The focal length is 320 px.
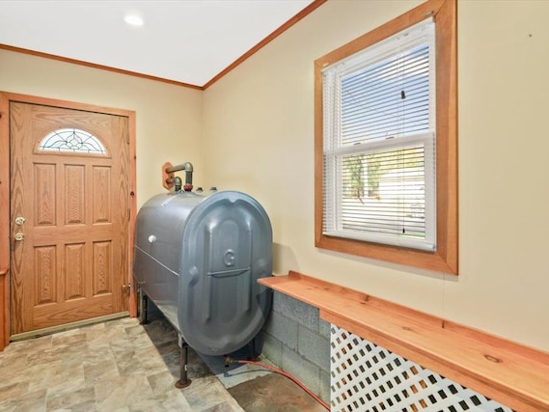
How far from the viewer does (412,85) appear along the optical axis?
1578mm

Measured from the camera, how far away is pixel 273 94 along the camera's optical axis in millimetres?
2615

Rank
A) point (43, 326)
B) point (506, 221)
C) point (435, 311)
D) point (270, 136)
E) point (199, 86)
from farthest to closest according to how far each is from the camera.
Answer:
point (199, 86) → point (43, 326) → point (270, 136) → point (435, 311) → point (506, 221)

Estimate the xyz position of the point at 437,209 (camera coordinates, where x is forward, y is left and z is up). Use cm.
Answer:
(146, -75, -2)

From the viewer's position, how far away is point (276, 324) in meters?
2.44

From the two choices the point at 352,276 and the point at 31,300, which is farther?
the point at 31,300

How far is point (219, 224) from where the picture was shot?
217 cm

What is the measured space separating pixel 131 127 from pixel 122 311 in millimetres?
1964

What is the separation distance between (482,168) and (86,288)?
3560 millimetres

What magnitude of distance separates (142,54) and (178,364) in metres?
2.71

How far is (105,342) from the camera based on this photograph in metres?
2.90

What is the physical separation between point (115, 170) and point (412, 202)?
301 cm

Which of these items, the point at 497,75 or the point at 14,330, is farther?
the point at 14,330

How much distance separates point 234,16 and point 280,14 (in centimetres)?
33

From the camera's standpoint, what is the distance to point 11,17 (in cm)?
244

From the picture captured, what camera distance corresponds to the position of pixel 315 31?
2191 mm

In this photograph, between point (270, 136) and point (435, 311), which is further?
point (270, 136)

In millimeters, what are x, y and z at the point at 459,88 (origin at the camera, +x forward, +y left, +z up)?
(1387, -814, 516)

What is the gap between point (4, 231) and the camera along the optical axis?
2.92 meters

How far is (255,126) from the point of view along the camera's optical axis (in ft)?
9.42

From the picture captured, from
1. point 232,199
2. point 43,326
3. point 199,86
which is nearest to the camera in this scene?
point 232,199

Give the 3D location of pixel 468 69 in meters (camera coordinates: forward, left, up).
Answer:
(1.36, -0.83, 0.58)

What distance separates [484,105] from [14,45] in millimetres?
3662
